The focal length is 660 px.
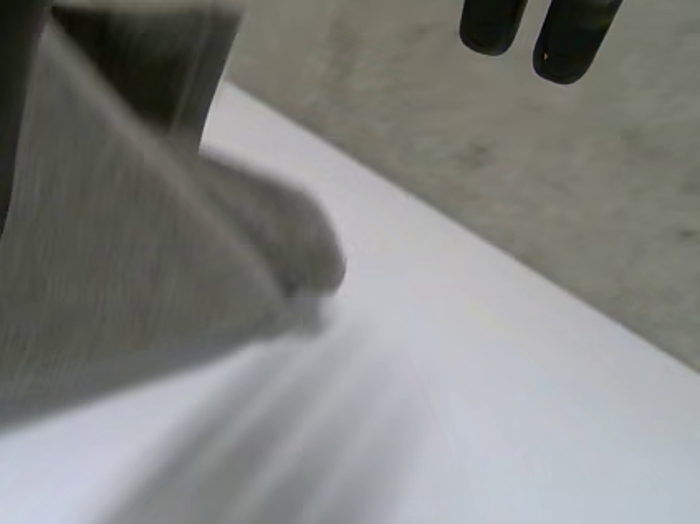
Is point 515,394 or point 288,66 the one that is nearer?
point 515,394

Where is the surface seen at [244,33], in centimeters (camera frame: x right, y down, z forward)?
(-12.1, -26.2, 72.5)

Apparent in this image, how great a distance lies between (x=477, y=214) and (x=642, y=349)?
0.203m

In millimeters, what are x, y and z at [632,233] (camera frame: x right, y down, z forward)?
(271, -28, 648)

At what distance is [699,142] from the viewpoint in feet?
1.970

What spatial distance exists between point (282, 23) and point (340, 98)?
0.348ft

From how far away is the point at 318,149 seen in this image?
0.704m

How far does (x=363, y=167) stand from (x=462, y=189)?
10.9cm

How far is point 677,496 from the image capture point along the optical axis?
1.673 feet

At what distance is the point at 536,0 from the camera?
0.607 m

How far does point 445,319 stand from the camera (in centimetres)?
55.7

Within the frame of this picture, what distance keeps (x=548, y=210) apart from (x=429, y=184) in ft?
0.406

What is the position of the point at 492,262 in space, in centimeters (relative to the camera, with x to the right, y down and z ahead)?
(14.0, -0.1, 66.4)

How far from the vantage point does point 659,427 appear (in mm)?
566

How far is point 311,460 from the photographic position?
1.281 feet

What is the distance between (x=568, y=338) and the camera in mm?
615

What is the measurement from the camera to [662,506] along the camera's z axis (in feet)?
1.617

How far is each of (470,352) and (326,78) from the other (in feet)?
1.131

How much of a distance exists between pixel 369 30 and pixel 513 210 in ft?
0.787
